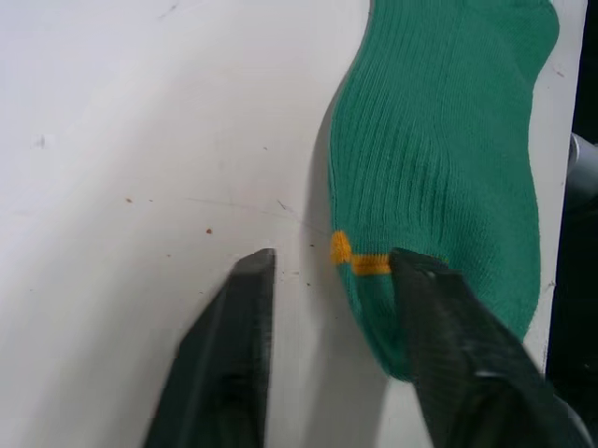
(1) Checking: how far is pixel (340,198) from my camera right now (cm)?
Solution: Roughly 10.9 centimetres
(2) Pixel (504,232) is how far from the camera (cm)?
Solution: Roughly 11.6 centimetres
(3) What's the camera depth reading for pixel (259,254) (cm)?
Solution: Roughly 9.9 centimetres
